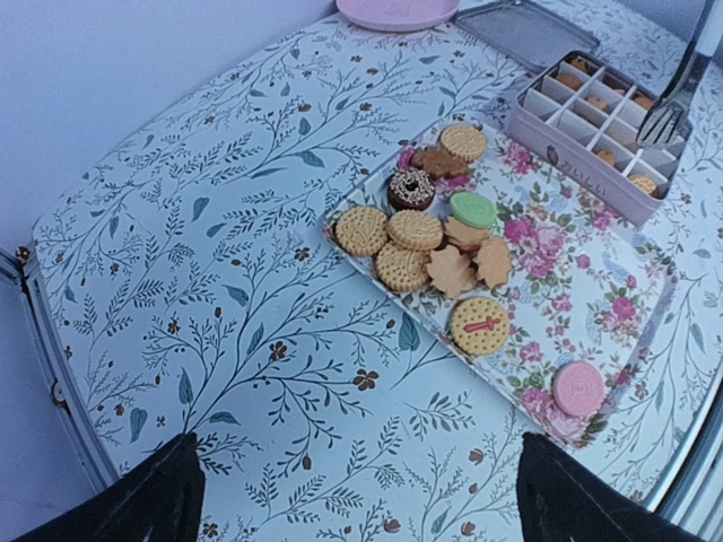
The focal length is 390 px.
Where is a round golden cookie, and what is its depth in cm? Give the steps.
Location: (480, 321)
Edges: (479, 298), (479, 355)
Size in pixels = 355 − 298 = 57 px
Actual size ≈ 4.6 cm
Distance from the camera = focal length × actual size / size in pixels = 390 × 4.6 / 57 = 31.5 cm
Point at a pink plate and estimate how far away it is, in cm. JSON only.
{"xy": [388, 16], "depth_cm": 51.5}
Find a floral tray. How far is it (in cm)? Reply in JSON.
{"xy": [589, 304], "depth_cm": 29.3}
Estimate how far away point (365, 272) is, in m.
0.314
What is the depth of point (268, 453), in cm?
27.0
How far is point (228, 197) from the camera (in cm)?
38.4
